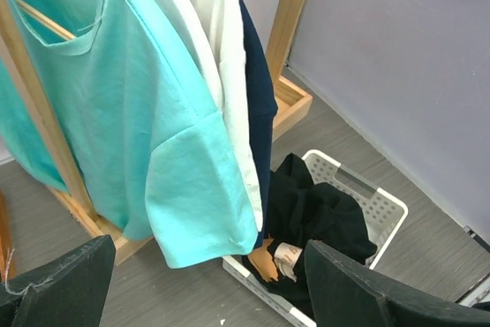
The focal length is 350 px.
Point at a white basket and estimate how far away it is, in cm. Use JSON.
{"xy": [385, 211], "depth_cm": 64.3}
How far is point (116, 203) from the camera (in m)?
0.526
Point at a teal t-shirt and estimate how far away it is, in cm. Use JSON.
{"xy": [139, 117], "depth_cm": 31.2}
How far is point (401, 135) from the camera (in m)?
0.800
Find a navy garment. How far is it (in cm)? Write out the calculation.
Location: (263, 107)
Edge pixels: (249, 108), (276, 106)
Span in pixels = √((276 − 249)² + (108 − 106)²) = 27 px
Real span ≈ 2.6 cm
Depth = focal length × real span ÷ span in pixels = 350 × 2.6 ÷ 27 = 33.7 cm
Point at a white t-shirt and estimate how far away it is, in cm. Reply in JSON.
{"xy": [218, 11], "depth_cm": 27.0}
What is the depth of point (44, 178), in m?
0.597
